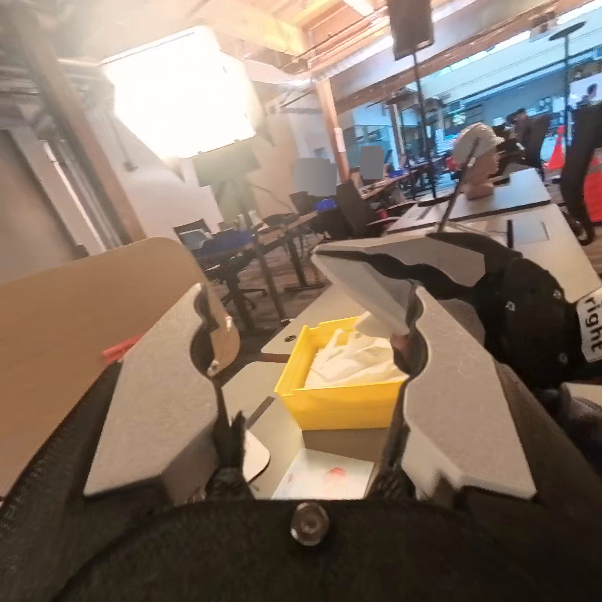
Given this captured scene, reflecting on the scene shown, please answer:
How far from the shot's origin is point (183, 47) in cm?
56.1

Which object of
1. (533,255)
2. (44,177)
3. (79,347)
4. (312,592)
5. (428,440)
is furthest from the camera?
(44,177)

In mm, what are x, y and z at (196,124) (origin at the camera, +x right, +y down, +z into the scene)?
(-234, -400, 730)

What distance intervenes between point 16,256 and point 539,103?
7.237m

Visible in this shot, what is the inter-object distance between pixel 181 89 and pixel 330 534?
30.79 inches

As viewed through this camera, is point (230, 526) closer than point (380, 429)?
Yes

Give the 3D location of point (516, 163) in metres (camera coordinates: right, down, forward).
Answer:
(2.224, -1.399, 3.134)

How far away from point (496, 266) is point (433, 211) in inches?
77.19

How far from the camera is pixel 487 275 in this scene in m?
0.180

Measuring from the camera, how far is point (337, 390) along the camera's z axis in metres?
0.452

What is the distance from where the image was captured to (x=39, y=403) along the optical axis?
0.369 m

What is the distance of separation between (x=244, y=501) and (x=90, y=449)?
3.7 centimetres

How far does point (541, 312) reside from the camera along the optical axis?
0.176 metres

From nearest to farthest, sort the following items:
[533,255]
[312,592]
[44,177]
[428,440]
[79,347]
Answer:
[312,592], [428,440], [79,347], [533,255], [44,177]

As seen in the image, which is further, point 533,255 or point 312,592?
point 533,255

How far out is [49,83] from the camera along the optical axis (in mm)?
2374

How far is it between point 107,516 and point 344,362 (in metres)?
0.504

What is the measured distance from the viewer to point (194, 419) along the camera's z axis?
0.071 m

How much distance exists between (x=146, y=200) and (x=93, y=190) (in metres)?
2.367

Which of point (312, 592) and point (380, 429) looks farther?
point (380, 429)

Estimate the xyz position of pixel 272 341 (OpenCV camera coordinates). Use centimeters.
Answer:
(-7.8, 12.1, 88.8)

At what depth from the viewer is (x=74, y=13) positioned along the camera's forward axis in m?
2.454

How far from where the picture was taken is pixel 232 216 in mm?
2367
